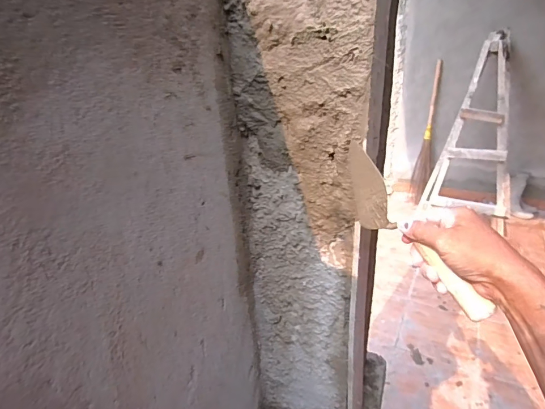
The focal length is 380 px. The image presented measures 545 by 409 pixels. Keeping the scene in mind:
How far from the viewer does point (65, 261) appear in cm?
34.4

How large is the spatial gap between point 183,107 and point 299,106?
0.565ft

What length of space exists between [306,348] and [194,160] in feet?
1.597

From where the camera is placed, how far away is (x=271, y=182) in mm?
644

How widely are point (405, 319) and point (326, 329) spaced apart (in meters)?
1.611

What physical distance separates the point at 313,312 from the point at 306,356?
128 mm

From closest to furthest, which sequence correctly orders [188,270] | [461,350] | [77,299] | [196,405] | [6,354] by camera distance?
1. [6,354]
2. [77,299]
3. [188,270]
4. [196,405]
5. [461,350]

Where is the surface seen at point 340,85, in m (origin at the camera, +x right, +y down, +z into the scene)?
(0.092, -0.162, 0.519)

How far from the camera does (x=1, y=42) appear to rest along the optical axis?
271 millimetres

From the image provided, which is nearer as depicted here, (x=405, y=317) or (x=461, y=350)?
(x=461, y=350)

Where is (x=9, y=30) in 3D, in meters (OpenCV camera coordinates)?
(-0.189, -0.125, 0.275)

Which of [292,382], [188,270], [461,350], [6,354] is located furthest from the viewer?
[461,350]

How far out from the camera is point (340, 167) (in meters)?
0.574

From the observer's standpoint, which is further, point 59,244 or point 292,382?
point 292,382

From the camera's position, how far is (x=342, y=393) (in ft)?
2.662

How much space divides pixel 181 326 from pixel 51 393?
0.665 ft

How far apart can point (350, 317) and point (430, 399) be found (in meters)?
1.382

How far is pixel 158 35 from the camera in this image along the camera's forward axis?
1.390ft

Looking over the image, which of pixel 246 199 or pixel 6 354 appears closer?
pixel 6 354

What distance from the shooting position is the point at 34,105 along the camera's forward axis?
0.299 metres

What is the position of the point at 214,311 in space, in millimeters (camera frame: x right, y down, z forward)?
(-95, 175, 628)

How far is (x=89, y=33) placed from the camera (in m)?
0.338

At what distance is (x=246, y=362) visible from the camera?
0.789m
